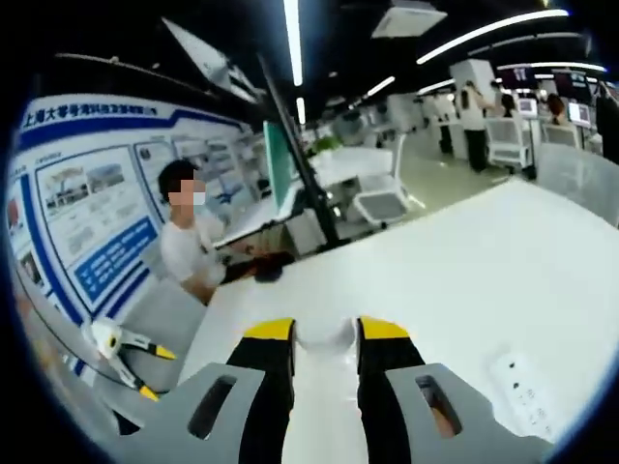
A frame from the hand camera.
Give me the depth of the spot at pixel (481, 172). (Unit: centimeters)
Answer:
237 centimeters
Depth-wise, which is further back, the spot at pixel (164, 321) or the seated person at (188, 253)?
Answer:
The seated person at (188, 253)
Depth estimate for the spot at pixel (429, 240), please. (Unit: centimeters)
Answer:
46 centimeters
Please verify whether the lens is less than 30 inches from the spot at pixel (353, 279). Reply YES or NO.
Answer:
YES
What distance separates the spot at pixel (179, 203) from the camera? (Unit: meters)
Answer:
0.74 meters
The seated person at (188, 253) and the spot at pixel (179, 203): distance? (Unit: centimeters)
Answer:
24 centimeters
